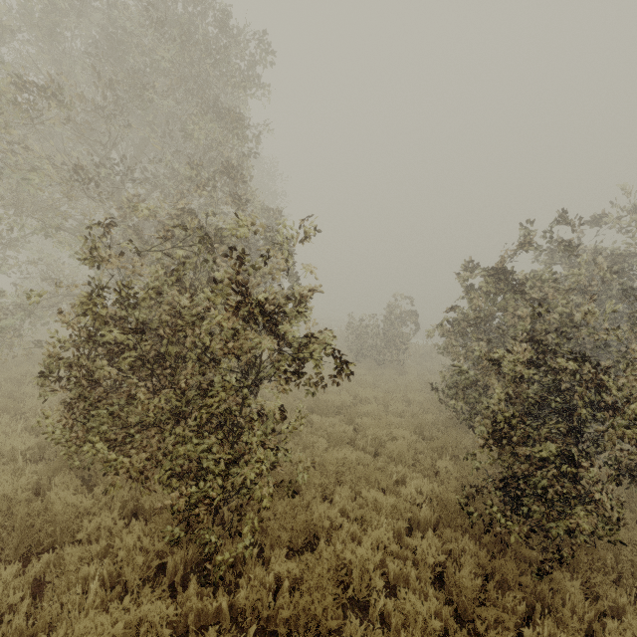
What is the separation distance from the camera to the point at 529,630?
3.64 metres

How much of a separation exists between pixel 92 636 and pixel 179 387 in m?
2.22

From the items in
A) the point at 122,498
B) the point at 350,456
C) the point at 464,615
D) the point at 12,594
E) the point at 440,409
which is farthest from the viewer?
the point at 440,409

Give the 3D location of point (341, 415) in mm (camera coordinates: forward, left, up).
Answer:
(9531, -700, -2904)

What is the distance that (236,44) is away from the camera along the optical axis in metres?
8.46

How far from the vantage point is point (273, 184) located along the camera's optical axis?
2425 cm

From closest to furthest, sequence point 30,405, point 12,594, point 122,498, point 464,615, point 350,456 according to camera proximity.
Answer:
1. point 12,594
2. point 464,615
3. point 122,498
4. point 350,456
5. point 30,405

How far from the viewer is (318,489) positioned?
5438mm

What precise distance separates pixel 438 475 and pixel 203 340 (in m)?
6.53

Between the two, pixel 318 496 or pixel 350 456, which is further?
pixel 350 456

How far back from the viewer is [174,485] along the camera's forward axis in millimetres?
3695

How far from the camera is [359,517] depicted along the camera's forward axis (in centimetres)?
514

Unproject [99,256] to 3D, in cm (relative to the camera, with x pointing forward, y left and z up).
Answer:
(416, 287, 81)

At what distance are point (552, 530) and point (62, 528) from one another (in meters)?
6.67

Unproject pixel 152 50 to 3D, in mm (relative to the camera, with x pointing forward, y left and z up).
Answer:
(9320, 4849, 7849)

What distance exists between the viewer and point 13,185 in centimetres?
862

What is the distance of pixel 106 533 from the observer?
13.6 ft

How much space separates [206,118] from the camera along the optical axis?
328 inches

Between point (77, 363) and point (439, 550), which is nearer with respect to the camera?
point (77, 363)

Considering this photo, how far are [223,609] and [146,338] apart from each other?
10.2 feet

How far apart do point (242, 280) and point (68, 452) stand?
423 centimetres

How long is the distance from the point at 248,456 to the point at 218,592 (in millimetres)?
1490

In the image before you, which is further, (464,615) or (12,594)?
(464,615)
